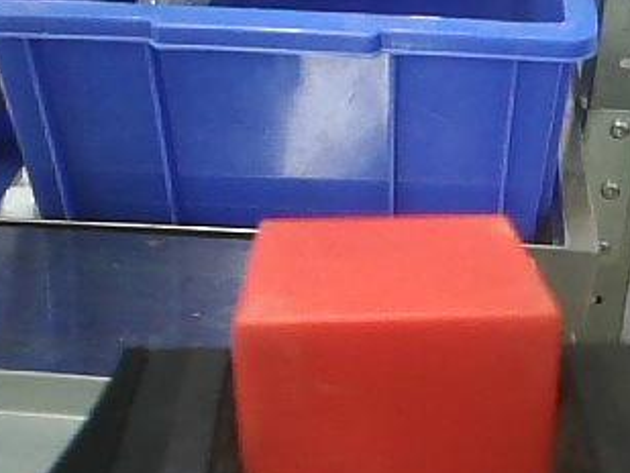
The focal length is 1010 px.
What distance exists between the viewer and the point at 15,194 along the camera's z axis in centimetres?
69.1

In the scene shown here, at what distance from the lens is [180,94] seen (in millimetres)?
566

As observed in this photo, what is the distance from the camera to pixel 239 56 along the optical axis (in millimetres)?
542

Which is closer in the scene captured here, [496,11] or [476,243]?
[476,243]

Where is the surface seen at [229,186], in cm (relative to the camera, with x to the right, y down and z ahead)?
(-5.1, -3.0, 60.8)

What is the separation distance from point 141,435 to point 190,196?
52.4 cm

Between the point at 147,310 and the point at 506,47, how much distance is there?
0.23 meters

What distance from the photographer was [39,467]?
1.459 feet

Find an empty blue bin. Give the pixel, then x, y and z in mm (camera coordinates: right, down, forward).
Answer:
[294, 76], at (-11, -87, 546)

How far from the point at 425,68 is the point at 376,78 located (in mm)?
27

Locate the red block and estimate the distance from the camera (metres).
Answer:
(398, 400), 0.104 metres

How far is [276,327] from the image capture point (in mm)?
99

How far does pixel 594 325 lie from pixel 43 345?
1.414 ft

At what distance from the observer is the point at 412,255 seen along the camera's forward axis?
4.46 inches

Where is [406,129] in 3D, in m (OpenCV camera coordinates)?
(0.051, -0.060, 0.561)

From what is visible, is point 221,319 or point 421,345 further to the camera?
point 221,319

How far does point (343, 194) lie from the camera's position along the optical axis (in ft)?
1.97

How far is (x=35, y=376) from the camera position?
46.5 centimetres
